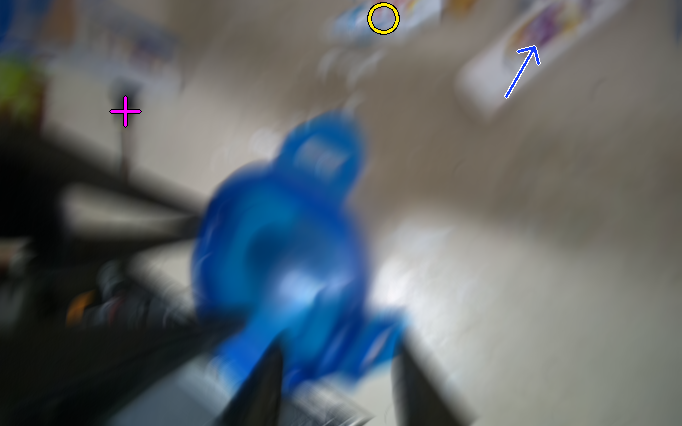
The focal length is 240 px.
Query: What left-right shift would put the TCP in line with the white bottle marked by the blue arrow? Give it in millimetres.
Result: 129 mm to the right
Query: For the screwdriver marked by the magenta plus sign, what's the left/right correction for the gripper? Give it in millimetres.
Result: 299 mm to the left
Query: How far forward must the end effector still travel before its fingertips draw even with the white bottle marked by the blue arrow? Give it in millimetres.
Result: 127 mm
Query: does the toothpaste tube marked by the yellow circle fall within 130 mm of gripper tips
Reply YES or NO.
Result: NO
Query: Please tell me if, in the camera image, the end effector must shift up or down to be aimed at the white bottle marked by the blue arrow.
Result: up
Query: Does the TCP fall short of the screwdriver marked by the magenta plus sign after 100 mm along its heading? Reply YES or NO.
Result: YES
